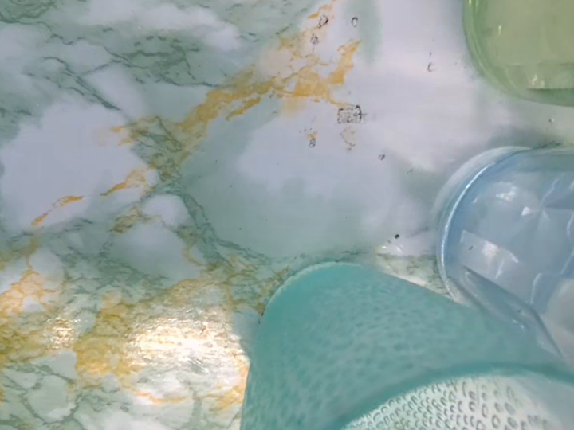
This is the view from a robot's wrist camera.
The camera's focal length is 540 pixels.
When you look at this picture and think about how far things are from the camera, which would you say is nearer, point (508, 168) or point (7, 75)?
Point (7, 75).
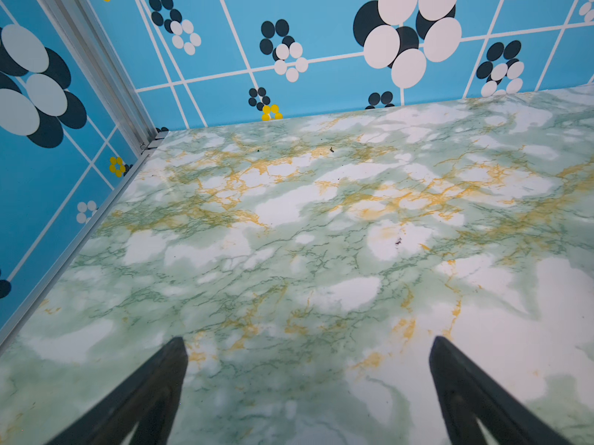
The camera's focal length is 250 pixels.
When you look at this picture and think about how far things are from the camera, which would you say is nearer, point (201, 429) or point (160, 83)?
Point (201, 429).
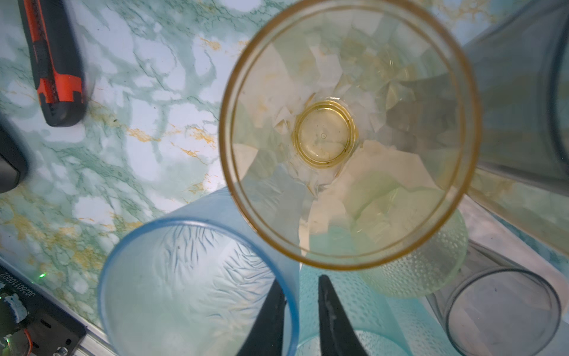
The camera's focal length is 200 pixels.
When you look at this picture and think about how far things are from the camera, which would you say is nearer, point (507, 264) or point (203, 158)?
Point (507, 264).
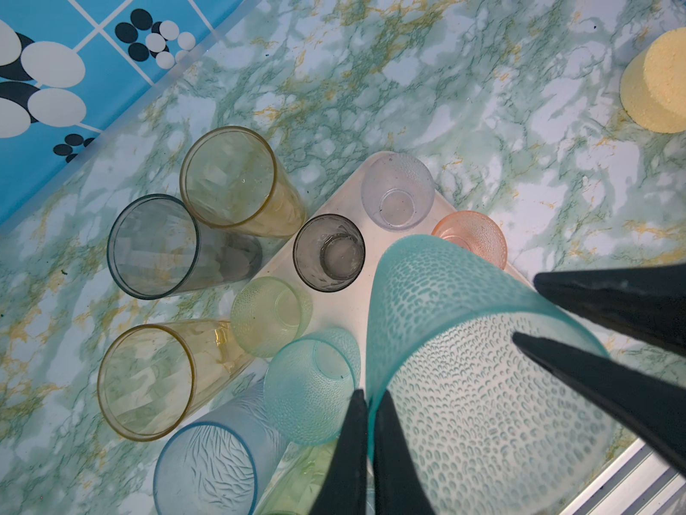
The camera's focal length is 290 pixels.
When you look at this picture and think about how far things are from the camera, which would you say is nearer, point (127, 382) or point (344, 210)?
Point (127, 382).
